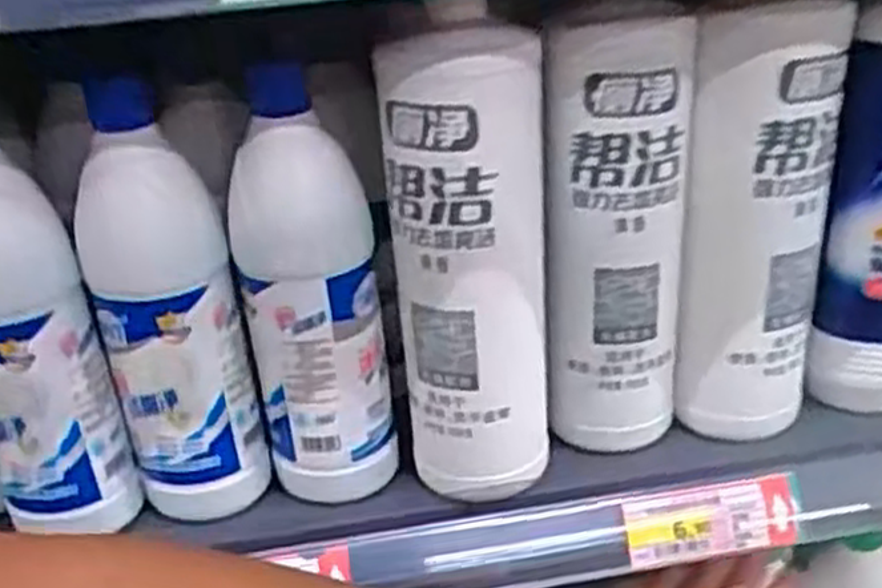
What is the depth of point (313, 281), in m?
0.463
